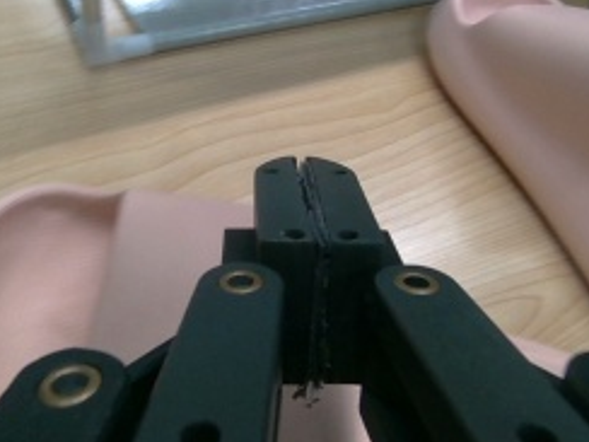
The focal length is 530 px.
Estimate, in the real 3D scene, the distance from pixel (385, 56) to pixel (375, 247).
Options: 18.1 centimetres | 25.8 centimetres | 36.7 centimetres
25.8 centimetres
Need depth of pixel (25, 148) from the camera.
Options: 13.1 centimetres | 7.7 centimetres | 22.5 centimetres | 38.4 centimetres
22.5 centimetres
How far does pixel (380, 8) lie from the point of view of this shot?
Options: 130.7 centimetres | 33.5 centimetres | 66.2 centimetres | 17.0 centimetres
33.5 centimetres
Which is the more faraway one, pixel (375, 247) or pixel (66, 300)?
Options: pixel (375, 247) | pixel (66, 300)
pixel (66, 300)
Which is the far one, pixel (442, 324) or pixel (385, 56)?
Options: pixel (385, 56) | pixel (442, 324)
pixel (385, 56)
does pixel (377, 247) exceed 5 centimetres in distance from the camera
Options: No | Yes
Yes
In three-dimensional space, how far apart are pixel (442, 324) and pixel (380, 8)?
Options: 15.3 centimetres | 7.6 centimetres | 3.8 centimetres | 30.7 centimetres
30.7 centimetres
